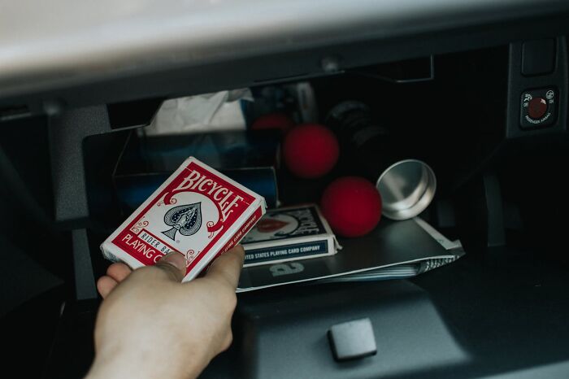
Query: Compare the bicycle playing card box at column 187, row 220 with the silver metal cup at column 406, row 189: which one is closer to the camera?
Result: the bicycle playing card box
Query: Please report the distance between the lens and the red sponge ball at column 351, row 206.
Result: around 62.9 cm
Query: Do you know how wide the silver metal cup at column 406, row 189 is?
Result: around 5.2 cm
